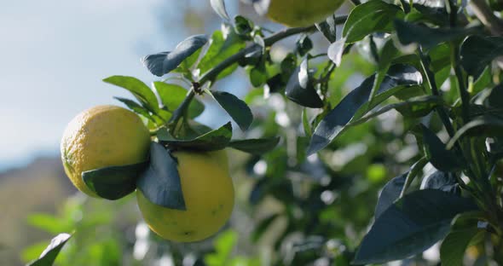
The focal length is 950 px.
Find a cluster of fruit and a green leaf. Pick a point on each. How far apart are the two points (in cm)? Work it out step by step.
Cluster of fruit: at (134, 147), depth ~ 66.1 cm
Green leaf: at (361, 101), depth ~ 62.4 cm
Difference in the image plane ~ 15.7 cm
Depth difference = 66.1 - 62.4 = 3.7 cm
Total distance = sqrt(difference in the image plane**2 + depth difference**2) = sqrt(15.7**2 + 3.7**2) = 16.1 cm
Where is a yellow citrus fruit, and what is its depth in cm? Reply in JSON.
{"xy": [197, 198], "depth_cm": 65.1}
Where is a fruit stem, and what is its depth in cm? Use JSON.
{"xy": [235, 60], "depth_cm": 71.4}
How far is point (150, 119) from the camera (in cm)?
72.4
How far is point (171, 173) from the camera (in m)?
0.62
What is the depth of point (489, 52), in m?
0.60
